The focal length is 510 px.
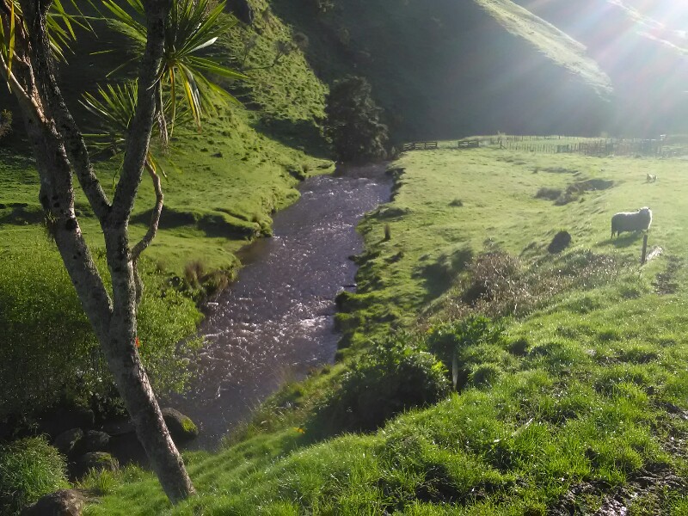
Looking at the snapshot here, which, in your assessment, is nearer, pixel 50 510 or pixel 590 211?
pixel 50 510

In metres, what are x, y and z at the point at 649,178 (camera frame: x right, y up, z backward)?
(26.97, 7.02, -44.56)

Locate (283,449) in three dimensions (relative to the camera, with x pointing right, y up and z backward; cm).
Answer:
(-178, -561, -1482)

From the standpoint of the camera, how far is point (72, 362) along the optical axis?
22.8m

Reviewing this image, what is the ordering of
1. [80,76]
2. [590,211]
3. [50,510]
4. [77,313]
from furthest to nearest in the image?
[80,76] → [590,211] → [77,313] → [50,510]

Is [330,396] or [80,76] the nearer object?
[330,396]

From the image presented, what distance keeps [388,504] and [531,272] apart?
784 inches

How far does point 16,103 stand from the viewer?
61.0m

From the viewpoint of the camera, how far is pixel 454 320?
67.0 feet

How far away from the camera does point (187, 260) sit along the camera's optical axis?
3856 cm

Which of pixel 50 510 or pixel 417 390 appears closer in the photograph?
pixel 417 390

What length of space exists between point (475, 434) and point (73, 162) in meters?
9.78

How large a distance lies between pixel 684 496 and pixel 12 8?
13115mm

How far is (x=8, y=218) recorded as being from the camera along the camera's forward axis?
40.5 metres

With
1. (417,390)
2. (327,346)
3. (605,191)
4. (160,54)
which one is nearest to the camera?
(160,54)

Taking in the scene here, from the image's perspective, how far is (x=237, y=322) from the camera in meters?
33.6

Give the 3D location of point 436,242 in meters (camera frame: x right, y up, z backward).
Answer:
(7.88, 1.28, -43.06)

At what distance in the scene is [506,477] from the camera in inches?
333

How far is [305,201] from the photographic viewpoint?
61.5 m

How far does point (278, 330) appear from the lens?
32.4 metres

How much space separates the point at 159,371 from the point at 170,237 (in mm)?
21191

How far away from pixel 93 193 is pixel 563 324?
13172 mm

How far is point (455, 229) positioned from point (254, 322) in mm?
21693
